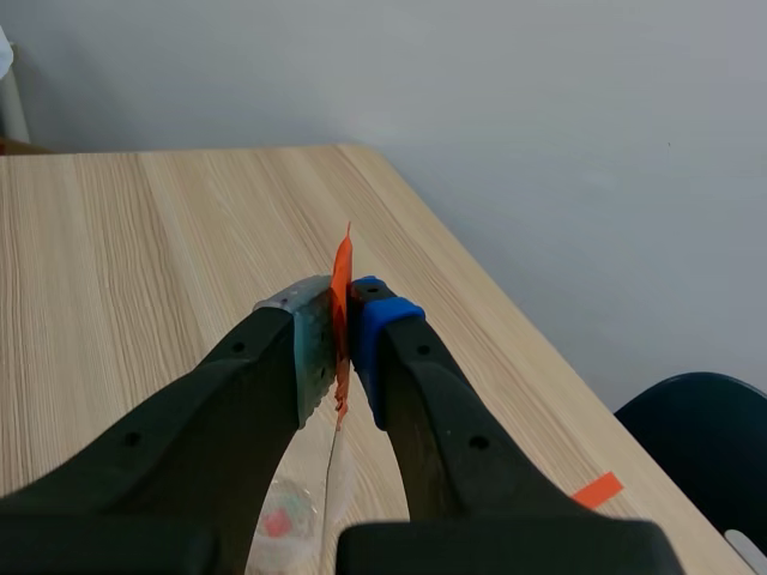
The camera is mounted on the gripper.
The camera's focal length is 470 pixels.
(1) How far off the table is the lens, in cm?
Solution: 40.3
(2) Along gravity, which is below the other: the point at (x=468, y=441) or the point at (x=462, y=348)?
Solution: point at (x=462, y=348)
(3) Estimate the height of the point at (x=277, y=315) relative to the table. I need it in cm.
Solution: 32.6
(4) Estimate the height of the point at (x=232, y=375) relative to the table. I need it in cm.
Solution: 33.4
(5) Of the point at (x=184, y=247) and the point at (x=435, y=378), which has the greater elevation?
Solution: point at (x=435, y=378)
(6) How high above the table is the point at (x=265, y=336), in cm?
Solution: 32.9
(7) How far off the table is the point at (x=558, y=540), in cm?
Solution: 36.2
